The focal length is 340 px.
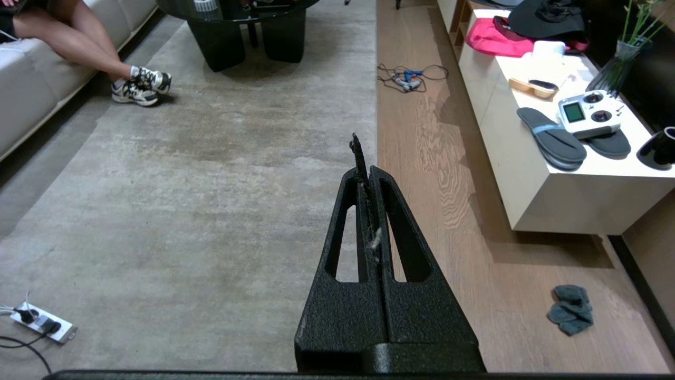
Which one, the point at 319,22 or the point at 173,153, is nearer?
the point at 173,153

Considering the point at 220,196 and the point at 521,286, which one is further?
the point at 220,196

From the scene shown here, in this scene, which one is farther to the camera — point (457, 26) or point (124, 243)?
point (457, 26)

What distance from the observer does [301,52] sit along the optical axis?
6.942 ft

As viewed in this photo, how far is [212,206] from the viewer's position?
1403 mm

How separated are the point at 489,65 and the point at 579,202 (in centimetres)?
71.8

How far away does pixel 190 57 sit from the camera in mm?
2176

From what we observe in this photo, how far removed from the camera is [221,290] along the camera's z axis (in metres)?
1.169

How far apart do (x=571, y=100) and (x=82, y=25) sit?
217.8cm

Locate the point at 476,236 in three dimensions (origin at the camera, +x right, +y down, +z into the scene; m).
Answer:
(0.542, 0.152, 1.313)

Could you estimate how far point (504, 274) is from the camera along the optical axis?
1206 millimetres

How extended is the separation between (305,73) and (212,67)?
555 mm

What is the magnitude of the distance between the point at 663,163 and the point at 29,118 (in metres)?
2.426

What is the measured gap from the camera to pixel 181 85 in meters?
1.974

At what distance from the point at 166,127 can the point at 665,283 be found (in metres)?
2.121

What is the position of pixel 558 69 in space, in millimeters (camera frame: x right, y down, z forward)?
(808, -468, 1223)

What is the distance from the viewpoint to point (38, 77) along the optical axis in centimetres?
153.4

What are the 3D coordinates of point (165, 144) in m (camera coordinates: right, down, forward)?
(-0.835, -0.256, 1.643)

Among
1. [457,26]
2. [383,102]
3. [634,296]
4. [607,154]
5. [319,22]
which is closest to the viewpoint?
[607,154]

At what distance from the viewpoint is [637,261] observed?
3.872 feet

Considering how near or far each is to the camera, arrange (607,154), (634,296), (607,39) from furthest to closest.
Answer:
(607,39) > (634,296) > (607,154)

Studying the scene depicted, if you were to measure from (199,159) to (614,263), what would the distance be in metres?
1.750

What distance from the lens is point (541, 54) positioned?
50.50 inches
